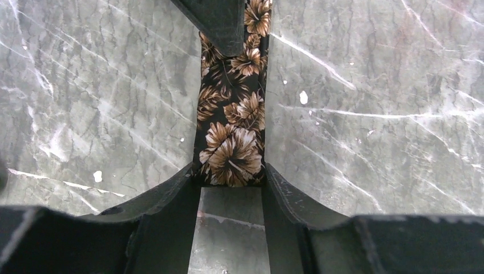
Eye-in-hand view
Query: Tell the distance of the fingers tips to the fabric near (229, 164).
Result: 0.017 metres.
